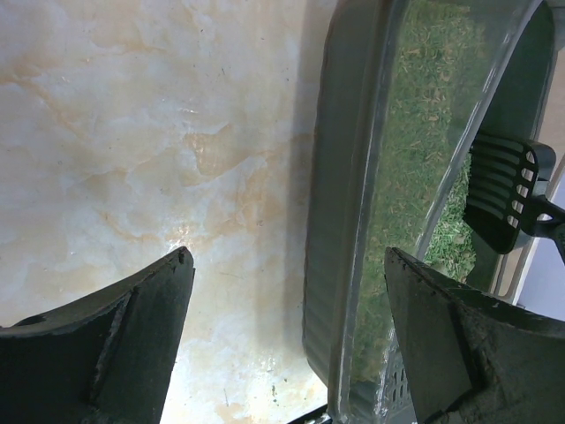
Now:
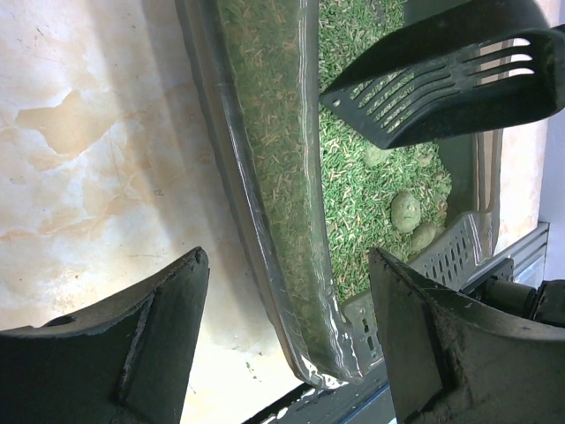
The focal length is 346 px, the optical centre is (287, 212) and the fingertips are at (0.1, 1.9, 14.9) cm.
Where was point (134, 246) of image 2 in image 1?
[227, 265]
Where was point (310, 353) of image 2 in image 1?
[351, 394]
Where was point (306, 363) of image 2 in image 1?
[344, 403]
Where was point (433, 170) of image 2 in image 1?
[462, 248]
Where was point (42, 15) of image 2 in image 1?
[229, 58]
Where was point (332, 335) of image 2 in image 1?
[381, 384]
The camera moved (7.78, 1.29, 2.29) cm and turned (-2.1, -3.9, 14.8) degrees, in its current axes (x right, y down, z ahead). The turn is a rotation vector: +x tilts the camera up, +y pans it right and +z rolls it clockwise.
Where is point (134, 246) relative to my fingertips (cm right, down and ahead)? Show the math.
Same point in image 1: (227, 265)
Lens distortion: small
Corrected for the turn = (227, 265) rotated by (2.1, 3.9, -14.8) degrees = (265, 262)
Disparity in x = 265 - 134 = 131 px
Pixels from centre = 265 - 287 = -22 px
Depth = (focal length * move right - pixels from centre * move ahead) / disparity = (346 * 7.78 - (-22) * 2.29) / 131 = (2691.88 - (-50.38)) / 131 = 2742.26 / 131 = 20.9 cm
Right of the camera = (x - centre x) * depth / focal length = (134 - 287) * 20.9 / 346 = -9.2 cm
Down from the camera = (y - centre y) * depth / focal length = (246 - 212) * 20.9 / 346 = 2.1 cm
Offset = (right, down, depth) - fingertips = (-9.2, 2.1, 20.9) - (0.1, 1.9, 14.9) = (-9.3, 0.2, 6.0) cm
Is that point where the fingertips would close? no
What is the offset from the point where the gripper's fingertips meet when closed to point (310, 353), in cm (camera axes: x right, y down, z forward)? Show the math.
Same point in image 1: (351, 394)
Lens distortion: small
Corrected for the turn = (351, 394) rotated by (2.1, 3.9, -14.8) degrees = (417, 356)
Disparity in x = 417 - 310 = 107 px
Pixels from centre = 417 - 287 = 130 px
Depth = (focal length * move right - pixels from centre * move ahead) / disparity = (346 * 7.78 - 130 * 2.29) / 107 = (2691.88 - 297.7) / 107 = 2394.18 / 107 = 22.4 cm
Right of the camera = (x - centre x) * depth / focal length = (310 - 287) * 22.4 / 346 = 1.5 cm
Down from the camera = (y - centre y) * depth / focal length = (353 - 212) * 22.4 / 346 = 9.1 cm
Offset = (right, down, depth) - fingertips = (1.5, 9.1, 22.4) - (0.1, 1.9, 14.9) = (1.4, 7.2, 7.5) cm
Is that point where the fingertips would close? no
